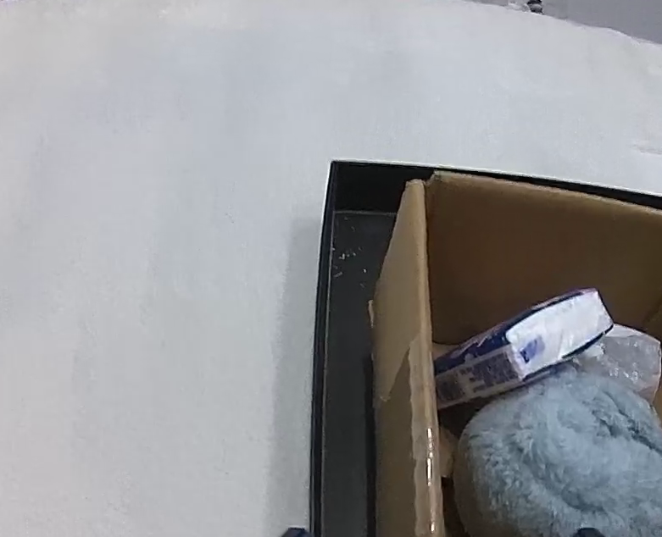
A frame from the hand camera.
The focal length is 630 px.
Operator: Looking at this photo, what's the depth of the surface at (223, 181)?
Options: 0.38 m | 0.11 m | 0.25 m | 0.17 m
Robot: 0.38 m
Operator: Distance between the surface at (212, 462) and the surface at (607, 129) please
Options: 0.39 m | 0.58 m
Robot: 0.39 m
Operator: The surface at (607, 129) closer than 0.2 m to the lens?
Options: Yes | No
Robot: No
